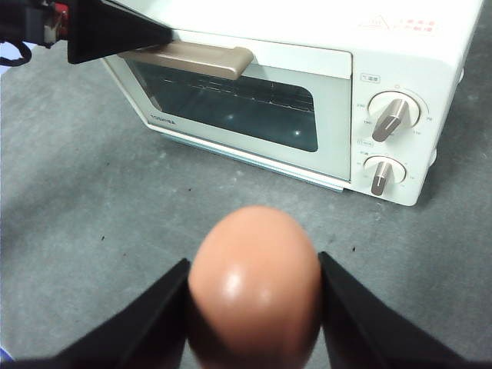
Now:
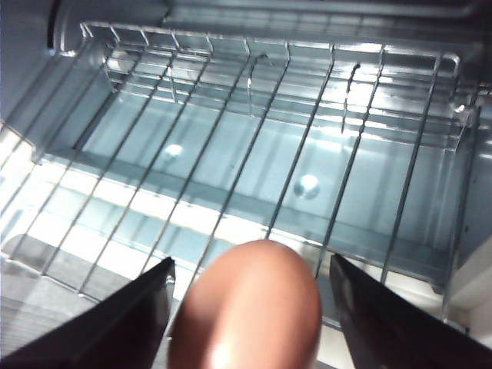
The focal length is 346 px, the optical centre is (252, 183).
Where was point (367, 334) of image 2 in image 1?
on the gripper
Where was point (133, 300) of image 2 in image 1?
on the gripper
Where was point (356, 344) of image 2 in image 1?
on the gripper
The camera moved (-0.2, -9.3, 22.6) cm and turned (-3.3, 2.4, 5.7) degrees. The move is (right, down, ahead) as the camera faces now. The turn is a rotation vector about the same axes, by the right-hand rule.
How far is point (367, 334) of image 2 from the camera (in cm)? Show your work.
Match in image 1: it moves with the camera, so can't triangulate
Estimated depth ≈ 9.1 cm
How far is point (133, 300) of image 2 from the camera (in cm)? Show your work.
Match in image 1: it moves with the camera, so can't triangulate
Estimated depth ≈ 9.0 cm
